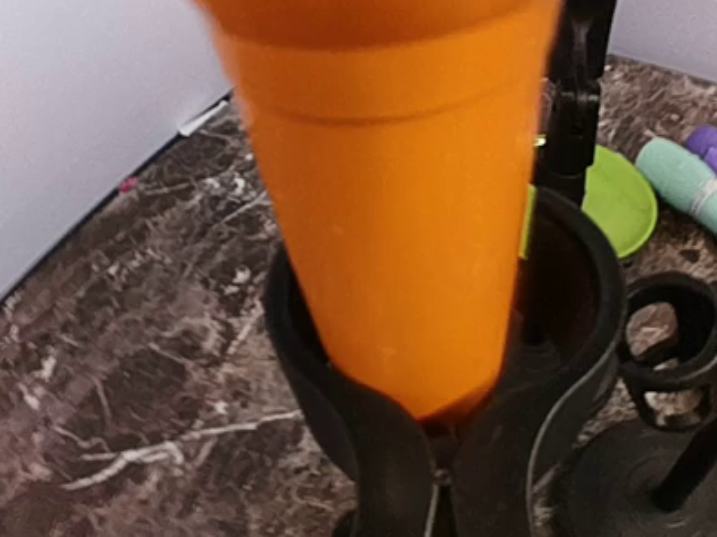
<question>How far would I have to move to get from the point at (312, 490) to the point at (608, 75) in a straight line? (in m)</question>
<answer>0.512m</answer>
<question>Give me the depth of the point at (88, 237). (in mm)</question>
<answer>497mm</answer>
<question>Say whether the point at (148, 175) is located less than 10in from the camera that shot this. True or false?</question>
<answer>false</answer>
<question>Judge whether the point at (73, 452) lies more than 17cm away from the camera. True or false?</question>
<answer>true</answer>
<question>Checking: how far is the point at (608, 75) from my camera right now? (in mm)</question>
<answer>600mm</answer>
